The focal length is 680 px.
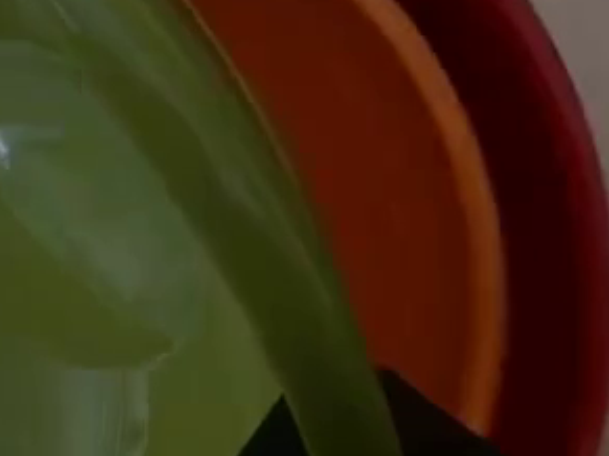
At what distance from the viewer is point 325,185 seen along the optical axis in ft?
0.61

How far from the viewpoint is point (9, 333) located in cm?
14.9

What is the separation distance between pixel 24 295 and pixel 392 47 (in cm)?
10.1

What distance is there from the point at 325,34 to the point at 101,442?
111mm

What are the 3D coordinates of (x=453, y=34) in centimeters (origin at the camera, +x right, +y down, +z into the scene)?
(3.4, -4.4, 16.1)

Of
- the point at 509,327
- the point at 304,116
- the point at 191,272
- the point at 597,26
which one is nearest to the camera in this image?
the point at 191,272

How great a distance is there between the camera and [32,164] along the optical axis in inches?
5.70

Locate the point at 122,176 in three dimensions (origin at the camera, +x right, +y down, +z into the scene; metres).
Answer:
(-0.038, -0.010, 0.143)

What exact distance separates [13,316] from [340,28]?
0.10 meters

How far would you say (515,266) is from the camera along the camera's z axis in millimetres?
163

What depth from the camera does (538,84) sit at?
0.496 ft

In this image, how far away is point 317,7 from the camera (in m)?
0.17

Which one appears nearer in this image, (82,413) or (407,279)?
(82,413)

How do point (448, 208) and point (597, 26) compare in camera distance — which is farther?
point (597, 26)

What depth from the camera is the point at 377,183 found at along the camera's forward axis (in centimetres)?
17.7

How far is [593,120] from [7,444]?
230 mm

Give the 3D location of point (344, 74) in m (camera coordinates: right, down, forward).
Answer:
(0.010, -0.038, 0.173)

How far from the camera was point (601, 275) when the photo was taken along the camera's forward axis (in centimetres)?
15.3

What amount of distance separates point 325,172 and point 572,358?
0.258ft

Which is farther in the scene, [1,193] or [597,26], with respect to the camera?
[597,26]

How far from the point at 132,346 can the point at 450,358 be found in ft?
0.25

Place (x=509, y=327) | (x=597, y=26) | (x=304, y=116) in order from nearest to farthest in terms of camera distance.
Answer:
(x=509, y=327)
(x=304, y=116)
(x=597, y=26)

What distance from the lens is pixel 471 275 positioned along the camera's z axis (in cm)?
16.2
